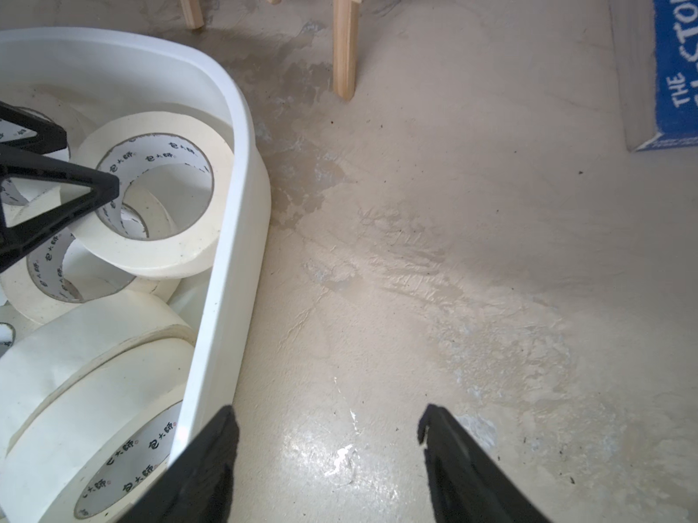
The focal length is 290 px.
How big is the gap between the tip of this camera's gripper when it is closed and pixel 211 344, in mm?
97

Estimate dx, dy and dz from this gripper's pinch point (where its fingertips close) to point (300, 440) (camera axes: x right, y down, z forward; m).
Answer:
(-0.034, 0.083, 0.138)

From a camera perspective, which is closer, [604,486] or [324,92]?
[604,486]

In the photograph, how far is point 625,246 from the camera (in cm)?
21.2

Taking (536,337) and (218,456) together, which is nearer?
(218,456)

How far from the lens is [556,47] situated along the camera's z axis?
234 mm

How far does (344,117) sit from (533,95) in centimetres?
14.7

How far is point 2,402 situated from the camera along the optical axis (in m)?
0.143

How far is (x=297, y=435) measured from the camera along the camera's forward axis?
0.234 metres

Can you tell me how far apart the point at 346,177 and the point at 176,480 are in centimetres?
22.1

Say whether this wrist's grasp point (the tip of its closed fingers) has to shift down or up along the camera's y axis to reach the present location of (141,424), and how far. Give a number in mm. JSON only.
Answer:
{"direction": "down", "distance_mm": 35}

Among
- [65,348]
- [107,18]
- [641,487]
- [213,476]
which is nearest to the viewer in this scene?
[213,476]

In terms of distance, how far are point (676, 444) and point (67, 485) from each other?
13.75 inches

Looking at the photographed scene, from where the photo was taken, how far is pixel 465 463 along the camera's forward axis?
73mm

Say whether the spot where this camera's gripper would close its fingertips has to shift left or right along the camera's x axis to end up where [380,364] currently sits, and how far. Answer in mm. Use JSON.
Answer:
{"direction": "right", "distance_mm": 29}

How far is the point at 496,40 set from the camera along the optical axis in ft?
0.793

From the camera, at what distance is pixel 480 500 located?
66 mm

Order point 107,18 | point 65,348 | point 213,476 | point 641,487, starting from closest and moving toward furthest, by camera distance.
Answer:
point 213,476 → point 65,348 → point 641,487 → point 107,18

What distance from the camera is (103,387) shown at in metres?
0.152

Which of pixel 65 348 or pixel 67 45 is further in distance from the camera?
pixel 67 45

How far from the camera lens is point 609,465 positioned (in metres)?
0.200

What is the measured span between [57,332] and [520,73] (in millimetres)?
352

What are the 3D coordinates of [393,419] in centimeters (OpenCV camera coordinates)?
(3.3, 11.1, 22.4)

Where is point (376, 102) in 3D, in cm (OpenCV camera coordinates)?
(2.3, -12.7, 25.3)

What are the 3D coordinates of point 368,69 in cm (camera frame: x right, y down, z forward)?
(1.7, -15.7, 25.7)

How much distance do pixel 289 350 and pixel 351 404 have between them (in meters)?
0.063

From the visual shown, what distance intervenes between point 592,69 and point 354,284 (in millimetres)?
232
